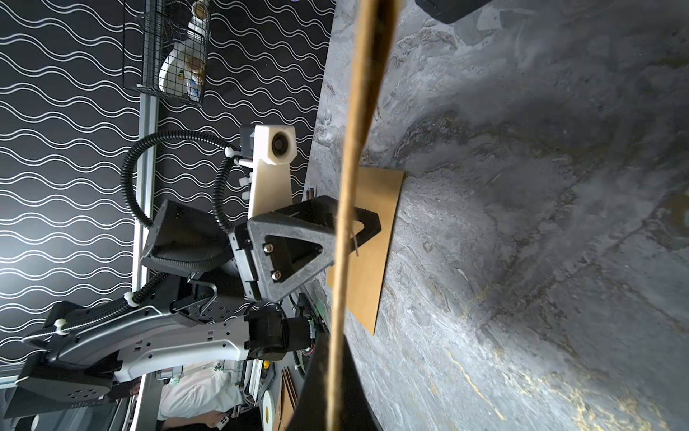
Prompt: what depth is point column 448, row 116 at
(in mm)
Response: 285 millimetres.

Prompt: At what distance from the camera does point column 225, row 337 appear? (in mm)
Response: 436 millimetres.

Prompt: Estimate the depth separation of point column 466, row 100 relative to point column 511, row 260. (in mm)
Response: 54 millimetres.

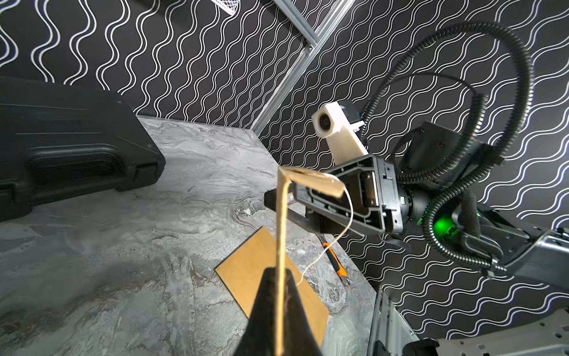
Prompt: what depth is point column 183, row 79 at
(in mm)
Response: 531 millimetres.

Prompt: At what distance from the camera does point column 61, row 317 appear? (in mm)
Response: 212 millimetres.

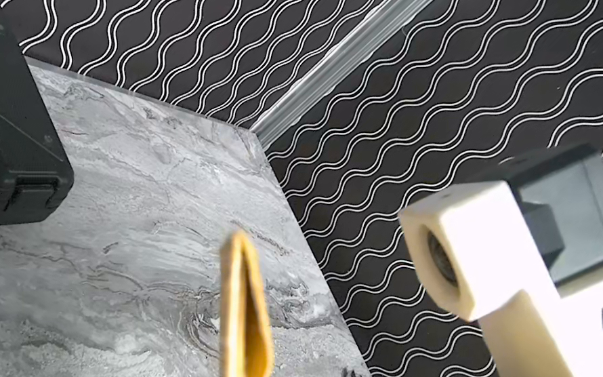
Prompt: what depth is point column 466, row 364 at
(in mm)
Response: 675 millimetres.

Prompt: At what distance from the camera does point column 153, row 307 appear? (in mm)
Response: 415 millimetres.

